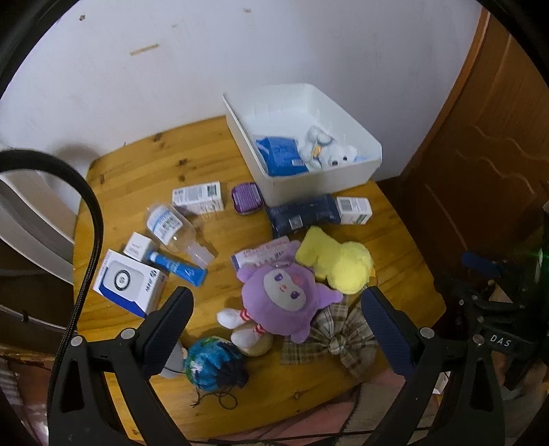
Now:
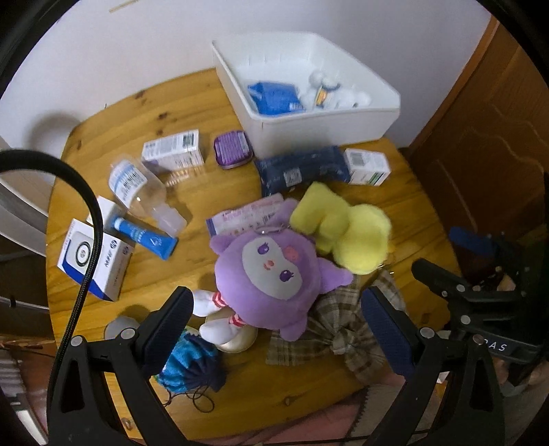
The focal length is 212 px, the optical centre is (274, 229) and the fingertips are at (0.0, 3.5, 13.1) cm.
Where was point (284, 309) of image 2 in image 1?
[294, 319]
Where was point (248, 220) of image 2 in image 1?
[264, 256]
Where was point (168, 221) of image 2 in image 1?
[200, 257]
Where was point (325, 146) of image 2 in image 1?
[320, 194]
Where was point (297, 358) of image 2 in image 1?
[303, 357]
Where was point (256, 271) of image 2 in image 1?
[274, 292]
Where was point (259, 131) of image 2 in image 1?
[270, 187]
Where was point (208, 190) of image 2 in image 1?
[229, 232]
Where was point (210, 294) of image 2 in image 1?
[237, 311]
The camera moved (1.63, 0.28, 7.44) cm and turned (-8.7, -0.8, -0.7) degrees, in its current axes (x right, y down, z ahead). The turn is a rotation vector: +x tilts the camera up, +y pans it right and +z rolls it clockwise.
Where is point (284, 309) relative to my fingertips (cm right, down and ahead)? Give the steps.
Same point in image 1: (294, 319)
Lens distortion: too large to triangulate
Depth by eye ≈ 15.6 cm
Right of the camera ≈ 0.8 cm
Down from the camera ≈ 6.2 cm
Offset = (right, down, depth) - fingertips = (0.8, 6.2, 15.6) - (0.0, 3.5, 13.1) = (0.8, 2.7, 2.5) cm
Is that point where the fingertips would close? no
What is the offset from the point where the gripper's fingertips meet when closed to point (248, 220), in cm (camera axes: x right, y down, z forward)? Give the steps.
Same point in image 1: (264, 256)
Lens distortion: small
With the camera's turn undone = (264, 256) rotated by (8.7, 0.8, 0.7) degrees = (267, 224)
Parallax in x = 267 - 248 = 19 px
Pixels from centre = 267 - 274 = -7 px
Depth = (focal length × move right - pixels from centre × move ahead) / parallax = (212 × 1.63 - (-7) × 7.44) / 19 = (345.56 - (-52.08)) / 19 = 397.64 / 19 = 20.9 cm
Right of the camera = (x - centre x) × depth / focal length = (248 - 274) × 20.9 / 212 = -2.6 cm
Down from the camera = (y - centre y) × depth / focal length = (220 - 229) × 20.9 / 212 = -0.9 cm
Offset = (right, down, depth) - fingertips = (-2.6, -0.9, 20.9) - (0.0, 3.5, 13.1) = (-2.6, -4.4, 7.8) cm
Is that point where the fingertips would close? no
